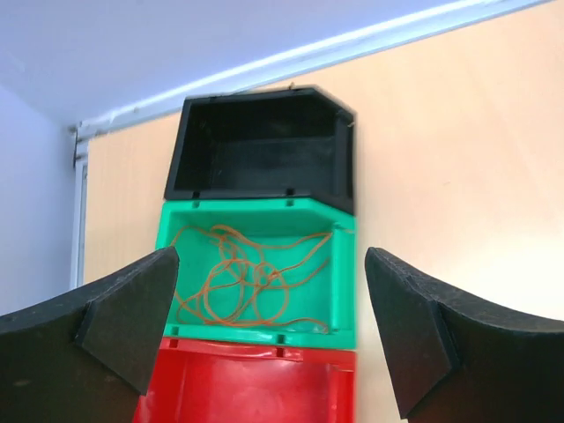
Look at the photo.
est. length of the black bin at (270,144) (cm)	17.9
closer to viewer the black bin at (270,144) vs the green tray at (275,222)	green tray
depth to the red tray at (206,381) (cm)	33.8
